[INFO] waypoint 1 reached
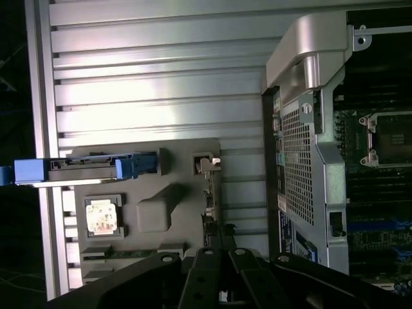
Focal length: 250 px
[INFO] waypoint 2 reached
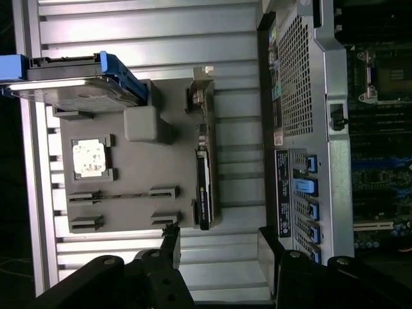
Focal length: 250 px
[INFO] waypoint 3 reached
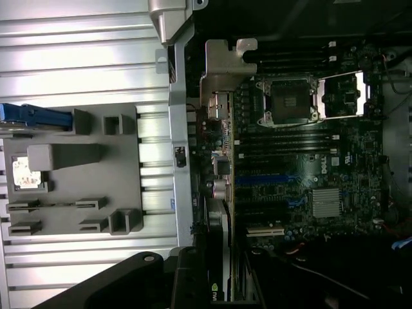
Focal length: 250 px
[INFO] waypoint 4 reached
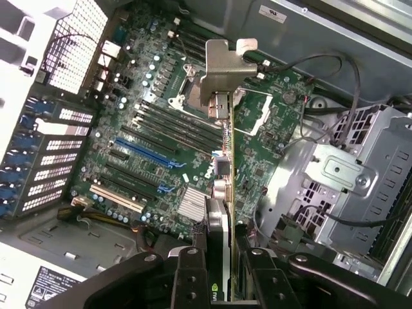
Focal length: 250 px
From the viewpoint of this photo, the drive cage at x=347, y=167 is 31 cm away.
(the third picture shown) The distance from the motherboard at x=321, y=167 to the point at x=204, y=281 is 36 cm.
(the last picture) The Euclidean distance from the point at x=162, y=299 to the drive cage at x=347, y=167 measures 29 cm.
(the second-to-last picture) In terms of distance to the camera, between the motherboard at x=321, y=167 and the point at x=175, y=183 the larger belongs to the motherboard at x=321, y=167.
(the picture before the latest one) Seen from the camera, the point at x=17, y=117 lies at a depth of 26 cm.
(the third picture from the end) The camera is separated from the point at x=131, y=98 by 28 cm.
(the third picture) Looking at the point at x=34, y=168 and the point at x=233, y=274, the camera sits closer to the point at x=233, y=274.
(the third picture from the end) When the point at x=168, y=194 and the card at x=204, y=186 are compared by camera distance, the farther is the point at x=168, y=194.
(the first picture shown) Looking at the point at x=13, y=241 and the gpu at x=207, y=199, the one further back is the point at x=13, y=241.
